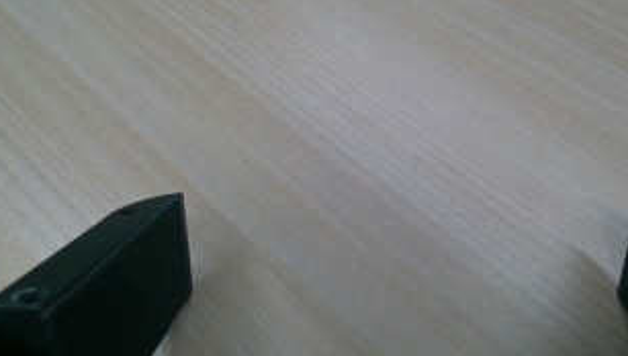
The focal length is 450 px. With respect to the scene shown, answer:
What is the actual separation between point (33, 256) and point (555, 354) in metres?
0.115

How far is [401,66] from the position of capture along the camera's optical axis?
0.398 feet

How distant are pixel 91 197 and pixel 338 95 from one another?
6.6 centimetres

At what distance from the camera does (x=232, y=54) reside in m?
0.129

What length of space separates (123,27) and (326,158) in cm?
7.6

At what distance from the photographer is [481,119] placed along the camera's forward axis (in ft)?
0.365

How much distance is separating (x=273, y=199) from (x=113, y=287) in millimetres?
47

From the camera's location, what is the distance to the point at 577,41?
0.393 ft

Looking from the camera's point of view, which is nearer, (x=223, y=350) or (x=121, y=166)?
(x=223, y=350)

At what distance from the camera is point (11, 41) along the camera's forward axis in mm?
138

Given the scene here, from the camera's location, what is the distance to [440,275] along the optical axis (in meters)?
0.095

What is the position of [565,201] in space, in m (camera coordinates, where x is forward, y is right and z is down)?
(0.099, 0.059, 0.006)

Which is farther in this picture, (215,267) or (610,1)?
(610,1)

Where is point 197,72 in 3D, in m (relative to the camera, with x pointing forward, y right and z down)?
(0.127, -0.032, -0.029)

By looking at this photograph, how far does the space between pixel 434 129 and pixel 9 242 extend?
10.4cm

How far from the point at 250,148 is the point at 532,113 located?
0.073 metres

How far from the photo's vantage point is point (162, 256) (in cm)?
7.7

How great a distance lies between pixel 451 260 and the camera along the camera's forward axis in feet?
0.314

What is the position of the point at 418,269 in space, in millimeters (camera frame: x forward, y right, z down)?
(96, 23, 20)

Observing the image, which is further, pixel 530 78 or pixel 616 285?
pixel 530 78

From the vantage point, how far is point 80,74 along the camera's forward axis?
0.130 m
